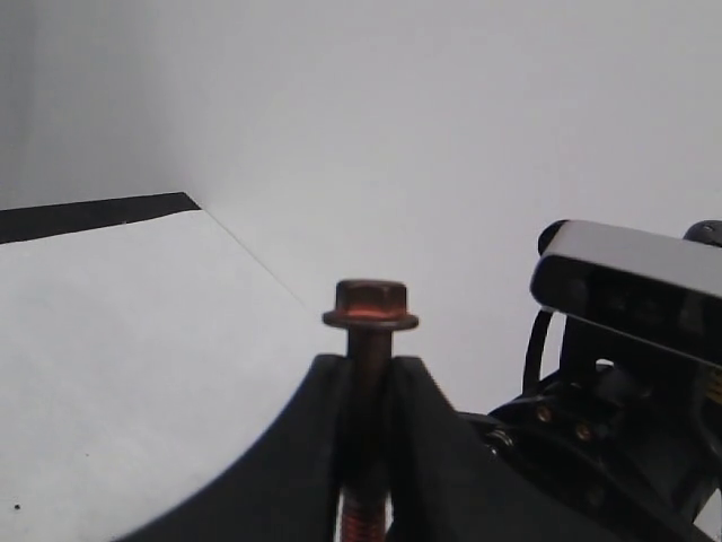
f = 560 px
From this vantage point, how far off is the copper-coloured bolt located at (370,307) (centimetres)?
11.0cm.
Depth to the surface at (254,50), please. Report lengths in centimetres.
73.0cm.
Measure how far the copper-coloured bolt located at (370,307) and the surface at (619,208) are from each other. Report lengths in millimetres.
578mm.
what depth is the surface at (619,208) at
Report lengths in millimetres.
612mm.
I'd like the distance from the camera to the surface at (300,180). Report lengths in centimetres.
75.3cm.
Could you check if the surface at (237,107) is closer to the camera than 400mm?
No.
